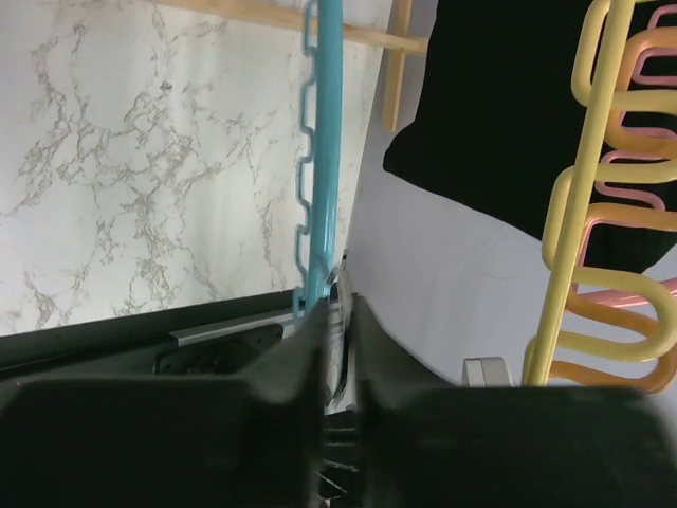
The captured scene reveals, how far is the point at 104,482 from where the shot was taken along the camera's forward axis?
30 millimetres

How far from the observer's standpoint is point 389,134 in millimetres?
727

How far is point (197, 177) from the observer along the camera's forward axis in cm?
44.3

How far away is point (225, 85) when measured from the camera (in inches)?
17.39

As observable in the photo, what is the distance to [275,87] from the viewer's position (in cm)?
49.7

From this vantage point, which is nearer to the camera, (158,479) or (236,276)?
(158,479)

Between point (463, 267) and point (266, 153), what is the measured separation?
363mm

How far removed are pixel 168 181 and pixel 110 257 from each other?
93mm

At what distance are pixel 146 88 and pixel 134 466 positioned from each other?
0.418 m

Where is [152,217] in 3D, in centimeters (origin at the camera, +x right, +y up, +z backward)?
(-19.2, 3.9, -41.4)

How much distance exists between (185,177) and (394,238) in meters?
0.403

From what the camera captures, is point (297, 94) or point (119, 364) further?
point (297, 94)

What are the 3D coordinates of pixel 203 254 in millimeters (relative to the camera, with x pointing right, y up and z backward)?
(-162, 2, -476)

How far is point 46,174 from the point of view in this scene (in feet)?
1.079

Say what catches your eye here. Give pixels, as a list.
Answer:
- teal hanger [324, 139]

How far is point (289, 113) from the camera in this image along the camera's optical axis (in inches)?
20.74

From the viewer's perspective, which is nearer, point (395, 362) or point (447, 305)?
point (395, 362)

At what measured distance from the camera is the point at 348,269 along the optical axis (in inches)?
31.62
